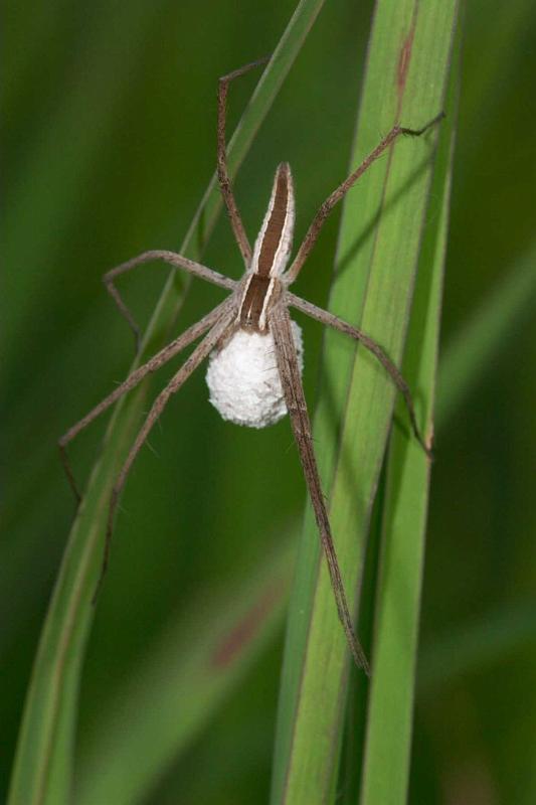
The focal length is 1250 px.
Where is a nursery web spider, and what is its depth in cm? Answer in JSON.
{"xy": [255, 341], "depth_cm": 10.3}
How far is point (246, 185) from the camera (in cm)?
12.8
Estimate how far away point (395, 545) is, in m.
0.091
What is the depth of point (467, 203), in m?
0.136
